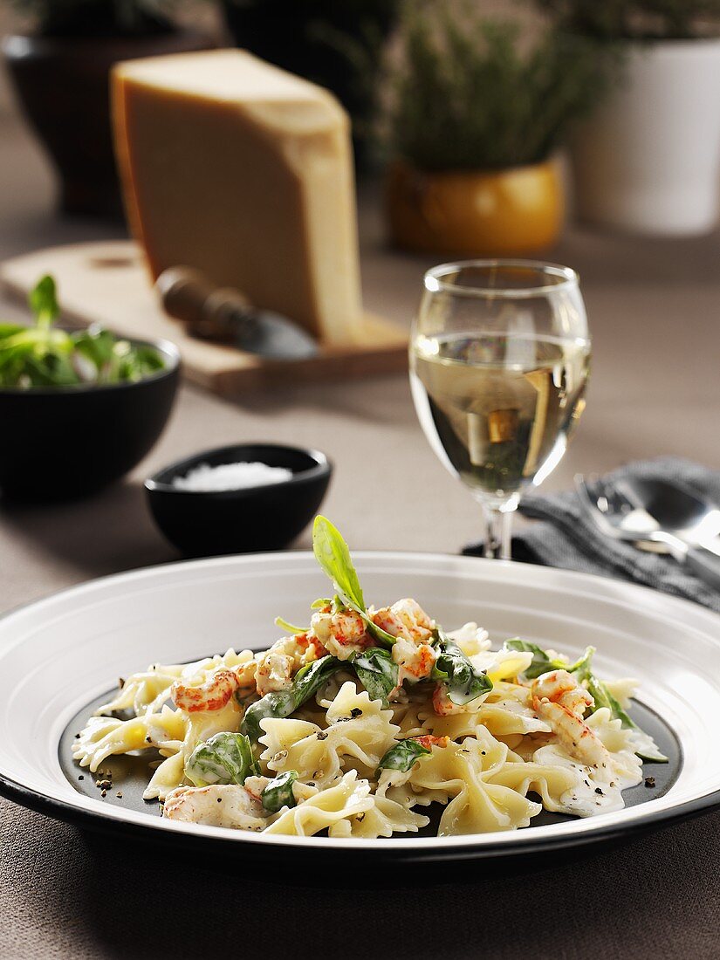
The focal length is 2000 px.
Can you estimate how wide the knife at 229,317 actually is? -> About 34 millimetres, judging by the image.
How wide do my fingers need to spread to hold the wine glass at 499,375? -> I'd say 74 millimetres.
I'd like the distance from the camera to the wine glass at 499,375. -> Looks like 831 millimetres.
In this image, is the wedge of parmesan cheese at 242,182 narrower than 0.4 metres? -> Yes.
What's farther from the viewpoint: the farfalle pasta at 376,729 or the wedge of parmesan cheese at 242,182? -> It's the wedge of parmesan cheese.
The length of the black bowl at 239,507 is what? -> Looks like 82 millimetres.
